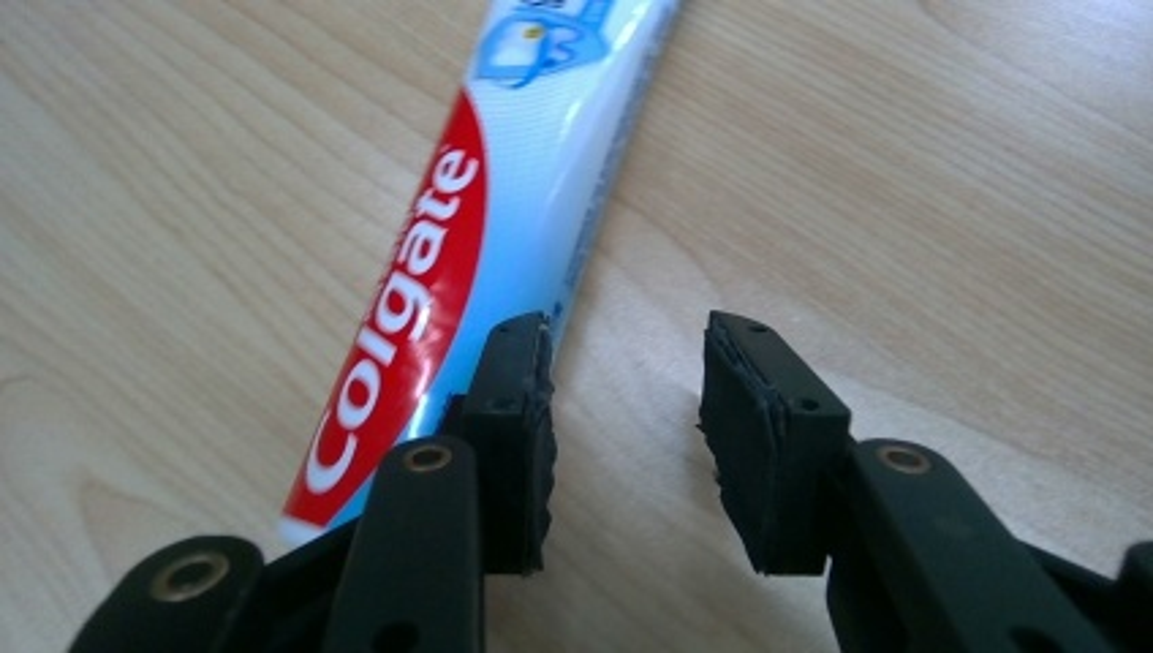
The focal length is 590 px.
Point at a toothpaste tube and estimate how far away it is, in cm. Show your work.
Location: (493, 243)
Edge pixels: (401, 237), (567, 306)
Apparent size = sqrt((567 - 401)^2 + (306 - 237)^2) = 180 px
Real size ≈ 3.8 cm
Distance from the camera = focal length * real size / apparent size = 590 * 3.8 / 180 = 12.5 cm
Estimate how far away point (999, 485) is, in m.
0.115
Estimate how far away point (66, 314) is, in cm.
16.1
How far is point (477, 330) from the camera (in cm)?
11.0
